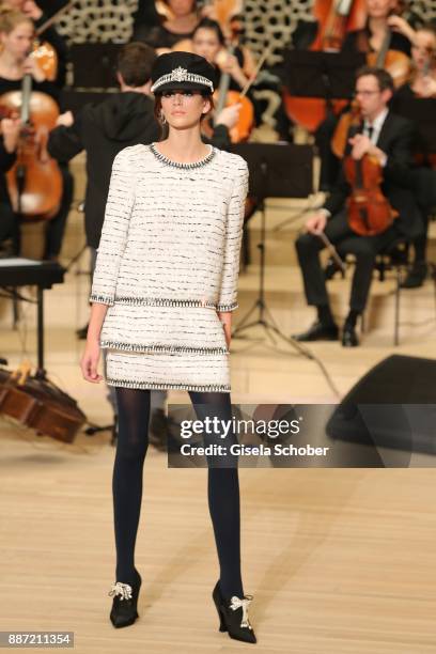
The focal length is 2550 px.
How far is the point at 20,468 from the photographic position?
28.7 ft

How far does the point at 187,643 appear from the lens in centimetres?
587

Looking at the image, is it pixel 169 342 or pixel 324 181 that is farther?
pixel 324 181

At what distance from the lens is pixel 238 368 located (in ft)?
38.3

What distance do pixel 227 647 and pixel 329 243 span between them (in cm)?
709

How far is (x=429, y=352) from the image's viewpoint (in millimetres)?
12484

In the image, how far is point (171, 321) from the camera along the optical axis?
571cm

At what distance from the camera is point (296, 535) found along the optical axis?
293 inches

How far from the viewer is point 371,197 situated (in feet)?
41.0

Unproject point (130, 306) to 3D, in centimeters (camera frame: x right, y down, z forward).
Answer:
(-20, -5, 572)

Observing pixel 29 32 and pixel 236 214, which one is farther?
pixel 29 32

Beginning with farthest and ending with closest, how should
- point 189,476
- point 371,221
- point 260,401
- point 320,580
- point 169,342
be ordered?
point 371,221 > point 260,401 > point 189,476 > point 320,580 > point 169,342

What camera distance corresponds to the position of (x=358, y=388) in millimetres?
9898

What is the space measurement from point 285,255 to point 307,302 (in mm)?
1945

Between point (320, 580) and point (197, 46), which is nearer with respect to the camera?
point (320, 580)

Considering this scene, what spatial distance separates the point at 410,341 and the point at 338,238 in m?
0.64

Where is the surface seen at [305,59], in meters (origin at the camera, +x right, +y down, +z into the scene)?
(0.47, -1.45, 13.83)

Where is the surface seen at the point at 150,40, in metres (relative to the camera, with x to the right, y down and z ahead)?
(-0.38, -1.62, 14.35)

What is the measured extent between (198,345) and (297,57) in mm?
8266

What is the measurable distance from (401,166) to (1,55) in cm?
235

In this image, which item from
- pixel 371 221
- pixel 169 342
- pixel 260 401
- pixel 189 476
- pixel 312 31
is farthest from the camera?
pixel 312 31

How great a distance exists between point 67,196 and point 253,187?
2158 millimetres

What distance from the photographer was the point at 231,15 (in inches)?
601
